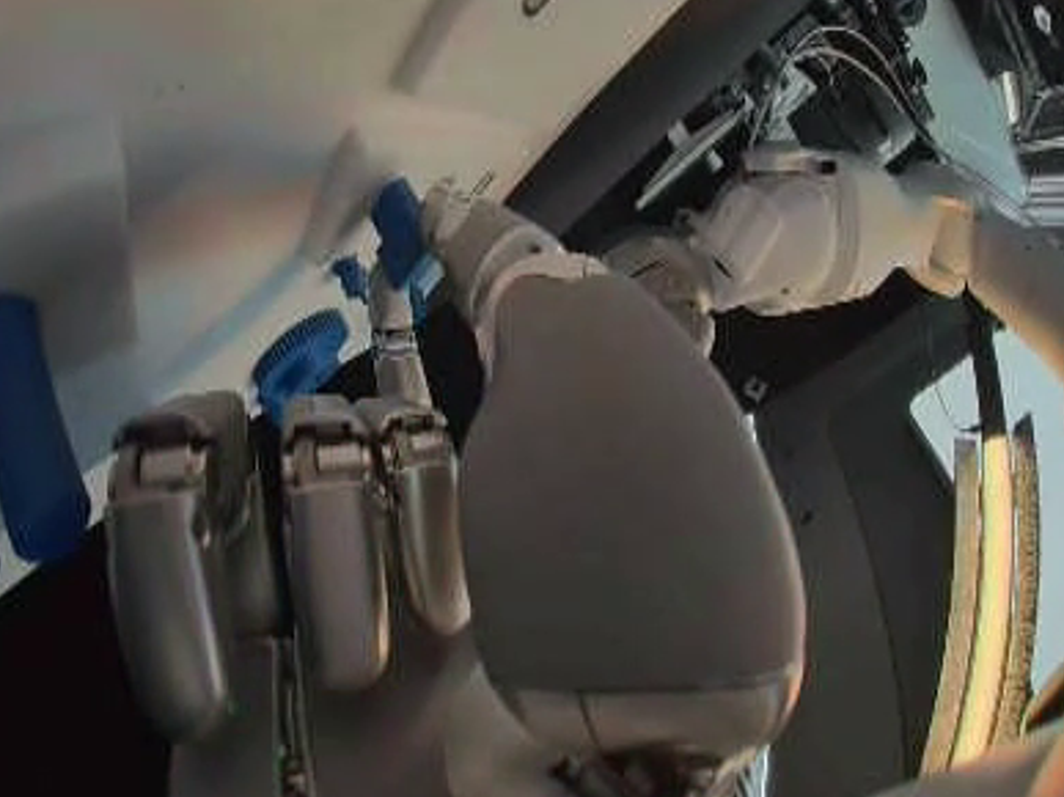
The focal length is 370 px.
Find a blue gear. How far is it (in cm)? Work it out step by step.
Location: (306, 353)
Endpoints: (258, 399), (343, 321)
Apparent span = sqrt((343 - 258)^2 + (399 - 321)^2) = 115 px
Physical span ≈ 6.4 cm
Depth = focal length * physical span / apparent span = 370 * 6.4 / 115 = 20.6 cm
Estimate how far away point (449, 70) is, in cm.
9.8
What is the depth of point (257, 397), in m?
0.223
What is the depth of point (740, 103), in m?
1.124
